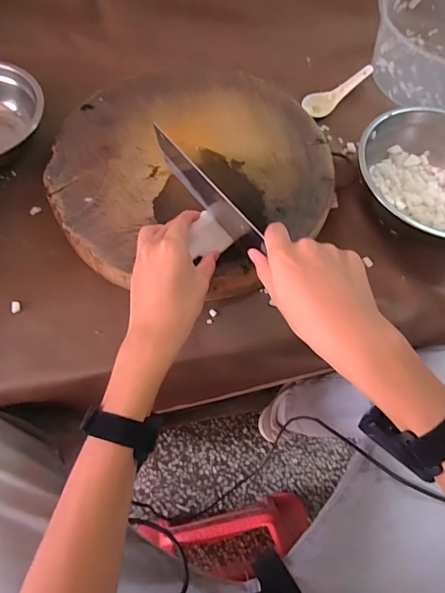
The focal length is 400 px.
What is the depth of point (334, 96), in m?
0.608
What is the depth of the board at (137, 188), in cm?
53.1
